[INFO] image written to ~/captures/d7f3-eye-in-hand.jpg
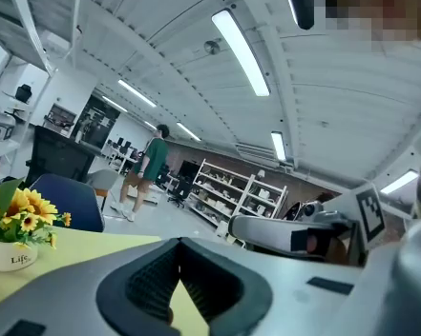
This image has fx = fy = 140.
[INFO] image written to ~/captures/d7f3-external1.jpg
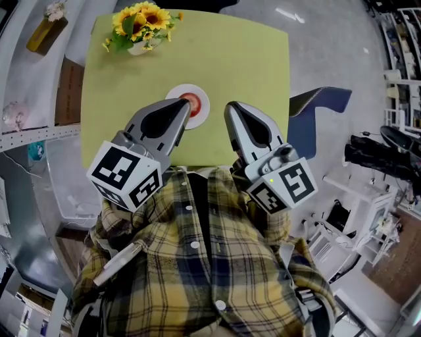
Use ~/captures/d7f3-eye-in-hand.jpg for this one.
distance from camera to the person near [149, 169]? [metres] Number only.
2.00
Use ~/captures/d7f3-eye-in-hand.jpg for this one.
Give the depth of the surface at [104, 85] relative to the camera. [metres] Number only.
3.39
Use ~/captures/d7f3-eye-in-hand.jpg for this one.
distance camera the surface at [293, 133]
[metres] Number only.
2.73
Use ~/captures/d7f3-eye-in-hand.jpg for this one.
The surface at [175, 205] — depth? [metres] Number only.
4.46
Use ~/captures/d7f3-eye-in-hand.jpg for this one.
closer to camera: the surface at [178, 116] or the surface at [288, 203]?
surface at [288, 203]
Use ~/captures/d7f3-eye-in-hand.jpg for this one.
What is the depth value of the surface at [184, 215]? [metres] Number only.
4.03
